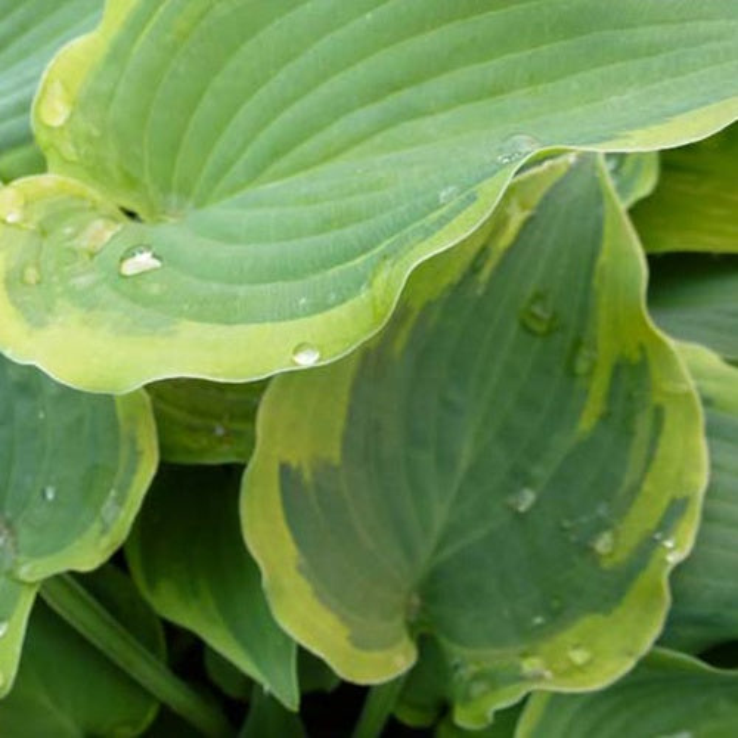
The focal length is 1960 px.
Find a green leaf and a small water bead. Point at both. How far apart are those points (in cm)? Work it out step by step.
Green leaf: pixel (464, 478), depth ≈ 59.4 cm
Small water bead: pixel (55, 105), depth ≈ 56.5 cm
Difference across the image ≈ 16.2 cm
Depth difference = 59.4 − 56.5 = 2.9 cm
Straight-line distance = √(difference across the image² + depth difference²) = √(16.2² + 2.9²) = 16.5 cm
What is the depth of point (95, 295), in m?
0.524
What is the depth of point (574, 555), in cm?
58.6
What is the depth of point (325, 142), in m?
0.544
